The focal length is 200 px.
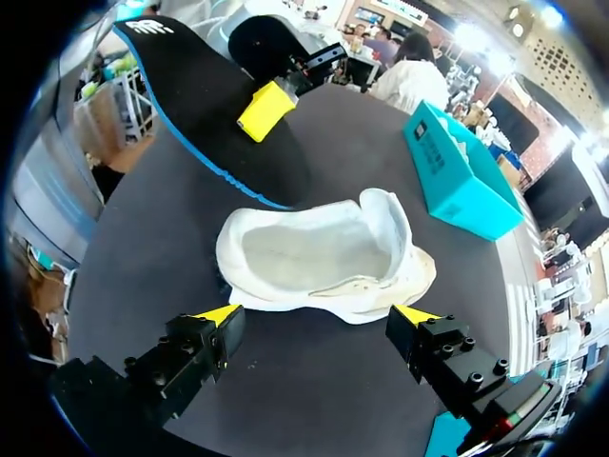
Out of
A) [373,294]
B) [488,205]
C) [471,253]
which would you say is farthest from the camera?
[471,253]

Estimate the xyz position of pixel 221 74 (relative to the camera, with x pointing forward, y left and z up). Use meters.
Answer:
(0.092, 0.066, 0.109)

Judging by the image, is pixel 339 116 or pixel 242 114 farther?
pixel 339 116

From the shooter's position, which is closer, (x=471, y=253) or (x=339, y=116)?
(x=471, y=253)

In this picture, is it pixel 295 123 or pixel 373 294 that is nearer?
pixel 373 294

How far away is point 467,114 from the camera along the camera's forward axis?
3.105m

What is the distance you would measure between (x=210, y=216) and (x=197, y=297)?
118mm

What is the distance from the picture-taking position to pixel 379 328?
249 mm

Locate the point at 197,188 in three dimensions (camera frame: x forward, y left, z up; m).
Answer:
(0.278, 0.196, 0.074)

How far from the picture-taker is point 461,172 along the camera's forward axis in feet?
1.000

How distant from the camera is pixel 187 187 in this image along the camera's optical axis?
0.902ft

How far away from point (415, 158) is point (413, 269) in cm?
39.9

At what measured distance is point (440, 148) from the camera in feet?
1.222

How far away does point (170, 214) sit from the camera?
0.806 feet

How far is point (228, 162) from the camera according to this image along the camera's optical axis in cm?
9.6

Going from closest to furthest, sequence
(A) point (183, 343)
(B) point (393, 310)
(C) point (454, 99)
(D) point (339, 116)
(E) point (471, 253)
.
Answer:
(A) point (183, 343), (B) point (393, 310), (E) point (471, 253), (D) point (339, 116), (C) point (454, 99)

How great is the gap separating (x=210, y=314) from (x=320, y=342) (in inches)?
7.03

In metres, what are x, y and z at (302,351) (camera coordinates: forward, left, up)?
(0.213, 0.019, -0.142)

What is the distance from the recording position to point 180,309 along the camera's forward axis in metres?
0.194

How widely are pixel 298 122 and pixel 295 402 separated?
1.754 ft

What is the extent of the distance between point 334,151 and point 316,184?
0.113m

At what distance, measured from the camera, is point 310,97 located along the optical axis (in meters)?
0.520

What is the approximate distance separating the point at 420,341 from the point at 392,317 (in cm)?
3.0
